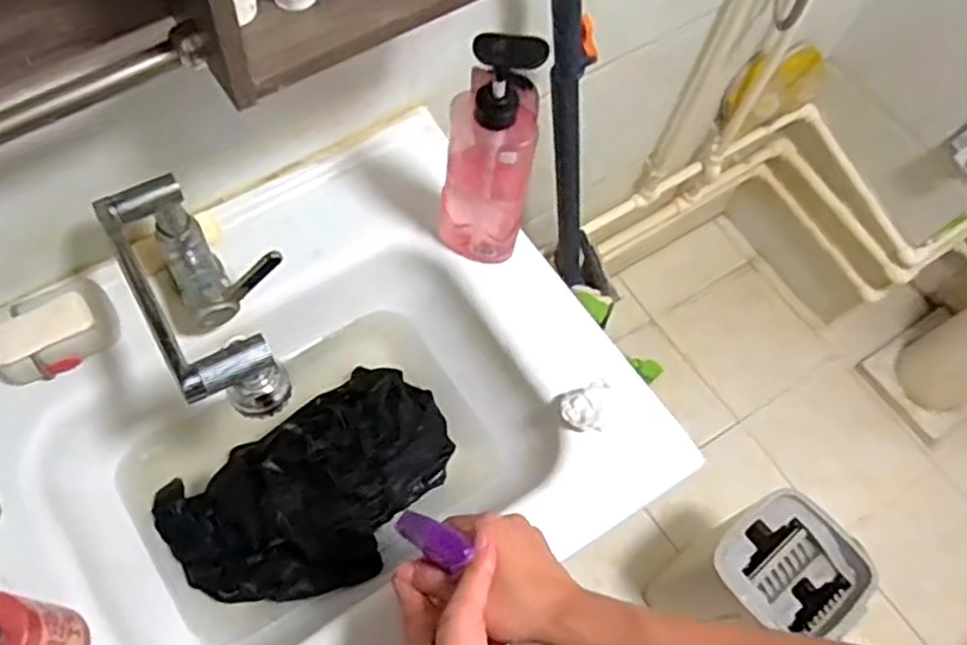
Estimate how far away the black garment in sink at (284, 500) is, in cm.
73.5
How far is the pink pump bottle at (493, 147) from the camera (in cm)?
65.2
